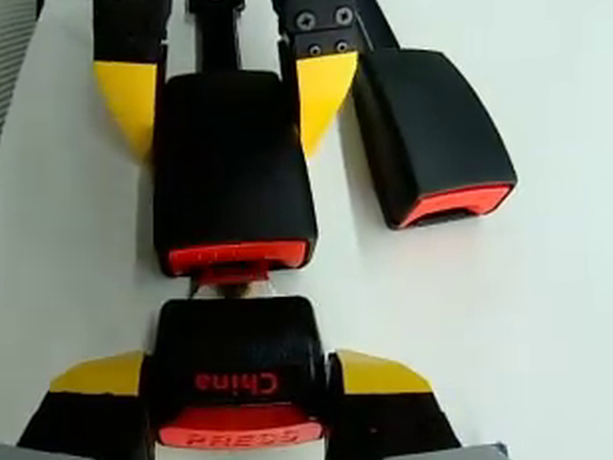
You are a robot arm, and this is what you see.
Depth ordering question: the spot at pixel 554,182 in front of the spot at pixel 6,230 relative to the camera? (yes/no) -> No
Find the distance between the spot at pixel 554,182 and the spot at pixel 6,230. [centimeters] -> 25.1
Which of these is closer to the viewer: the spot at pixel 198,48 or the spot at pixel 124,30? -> spot at pixel 124,30
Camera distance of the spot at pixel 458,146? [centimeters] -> 14.7
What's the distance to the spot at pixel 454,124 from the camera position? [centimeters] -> 15.0
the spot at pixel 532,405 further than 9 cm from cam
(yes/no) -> Yes
